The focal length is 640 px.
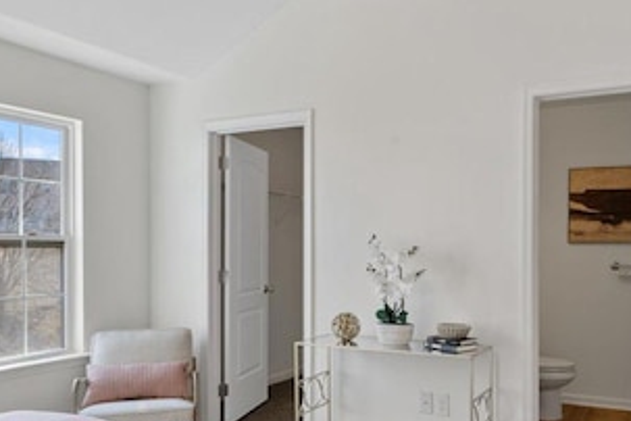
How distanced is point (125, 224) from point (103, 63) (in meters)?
1.03

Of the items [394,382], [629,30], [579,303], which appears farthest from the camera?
[579,303]

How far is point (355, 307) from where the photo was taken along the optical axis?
364 centimetres

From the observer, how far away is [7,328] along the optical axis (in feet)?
12.5

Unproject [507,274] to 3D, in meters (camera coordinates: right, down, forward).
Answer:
(0.98, 0.32, 3.15)

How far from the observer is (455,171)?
10.9 feet

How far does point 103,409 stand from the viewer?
11.6 ft

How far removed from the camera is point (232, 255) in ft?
14.6

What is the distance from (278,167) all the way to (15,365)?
274 centimetres

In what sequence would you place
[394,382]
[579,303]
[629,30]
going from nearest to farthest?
[629,30] → [394,382] → [579,303]

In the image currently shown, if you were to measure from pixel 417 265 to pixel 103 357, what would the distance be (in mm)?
1963

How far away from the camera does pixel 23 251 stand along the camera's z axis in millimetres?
3925

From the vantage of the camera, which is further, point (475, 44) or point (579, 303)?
point (579, 303)

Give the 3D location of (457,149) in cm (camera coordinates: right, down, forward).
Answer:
(76, -32, 333)

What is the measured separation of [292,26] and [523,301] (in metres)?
2.12

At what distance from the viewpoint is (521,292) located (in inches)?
122

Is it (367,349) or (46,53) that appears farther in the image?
(46,53)

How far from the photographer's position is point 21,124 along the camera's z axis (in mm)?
3964

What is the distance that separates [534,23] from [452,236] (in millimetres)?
1142

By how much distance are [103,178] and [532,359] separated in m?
2.88

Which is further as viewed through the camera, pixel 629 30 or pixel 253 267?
pixel 253 267

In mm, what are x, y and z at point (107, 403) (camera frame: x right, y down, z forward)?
(-1143, 1081, 3666)

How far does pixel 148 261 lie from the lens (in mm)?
4555
